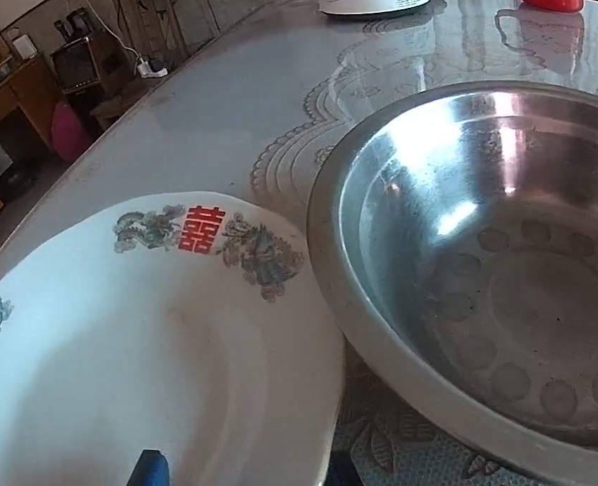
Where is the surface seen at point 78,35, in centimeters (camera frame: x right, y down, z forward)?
(-116.0, -125.1, 206.0)

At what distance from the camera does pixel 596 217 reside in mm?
159

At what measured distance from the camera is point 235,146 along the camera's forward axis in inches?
11.45

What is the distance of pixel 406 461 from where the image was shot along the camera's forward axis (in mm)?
121

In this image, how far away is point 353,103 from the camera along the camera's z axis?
0.30 meters

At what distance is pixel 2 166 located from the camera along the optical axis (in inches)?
96.34

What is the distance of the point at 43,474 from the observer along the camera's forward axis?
0.14 m

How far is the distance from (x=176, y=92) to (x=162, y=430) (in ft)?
1.18

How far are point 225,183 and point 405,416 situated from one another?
17.5cm

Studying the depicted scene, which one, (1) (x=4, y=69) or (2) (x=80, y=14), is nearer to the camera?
(2) (x=80, y=14)

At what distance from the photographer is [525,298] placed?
15.3cm

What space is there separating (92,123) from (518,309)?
2.55 m

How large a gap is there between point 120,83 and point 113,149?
2062 millimetres

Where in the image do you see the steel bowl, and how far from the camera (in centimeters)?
(559, 283), 15.3 centimeters

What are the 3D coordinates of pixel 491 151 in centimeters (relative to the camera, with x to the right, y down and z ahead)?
(8.3, -4.3, 17.6)

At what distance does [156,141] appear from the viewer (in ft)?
1.11

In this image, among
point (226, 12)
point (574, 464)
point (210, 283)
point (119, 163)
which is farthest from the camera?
point (226, 12)

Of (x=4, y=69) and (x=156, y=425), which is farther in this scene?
(x=4, y=69)
